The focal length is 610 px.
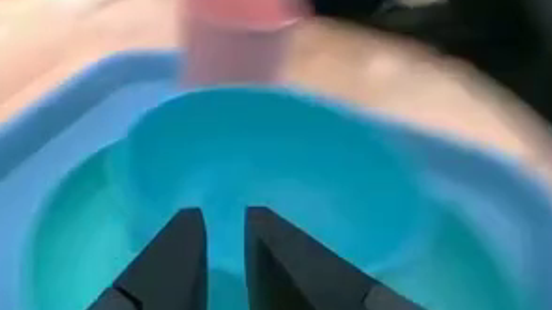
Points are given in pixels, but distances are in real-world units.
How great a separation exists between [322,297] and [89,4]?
613 millimetres

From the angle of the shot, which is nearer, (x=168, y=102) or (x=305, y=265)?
(x=305, y=265)

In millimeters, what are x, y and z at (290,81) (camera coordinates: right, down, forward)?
(11, -66, 557)

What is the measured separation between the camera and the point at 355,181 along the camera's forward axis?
1.111 feet

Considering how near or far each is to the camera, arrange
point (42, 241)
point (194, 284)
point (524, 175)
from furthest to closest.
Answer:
point (524, 175)
point (42, 241)
point (194, 284)

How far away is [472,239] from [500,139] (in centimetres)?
19.9

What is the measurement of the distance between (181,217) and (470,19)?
5.45 inches

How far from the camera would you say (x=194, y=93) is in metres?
0.346

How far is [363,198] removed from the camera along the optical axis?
0.329m

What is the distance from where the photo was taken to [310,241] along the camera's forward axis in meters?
0.092

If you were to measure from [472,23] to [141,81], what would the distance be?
34.3 centimetres

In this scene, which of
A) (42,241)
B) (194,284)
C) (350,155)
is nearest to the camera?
(194,284)

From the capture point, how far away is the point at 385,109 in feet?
1.797

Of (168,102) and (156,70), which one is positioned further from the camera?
(156,70)

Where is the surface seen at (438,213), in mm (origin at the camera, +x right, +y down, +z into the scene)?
(93, 34, 383)

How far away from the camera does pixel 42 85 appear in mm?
479

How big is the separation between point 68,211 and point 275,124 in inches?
5.08

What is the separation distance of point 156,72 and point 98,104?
0.061 m

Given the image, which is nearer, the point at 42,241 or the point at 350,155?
the point at 42,241

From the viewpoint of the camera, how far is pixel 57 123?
0.426 m

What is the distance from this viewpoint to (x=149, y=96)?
1.596 feet

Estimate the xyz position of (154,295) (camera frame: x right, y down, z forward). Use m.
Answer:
(-0.014, 0.017, 0.071)

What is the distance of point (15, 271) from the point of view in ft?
1.051
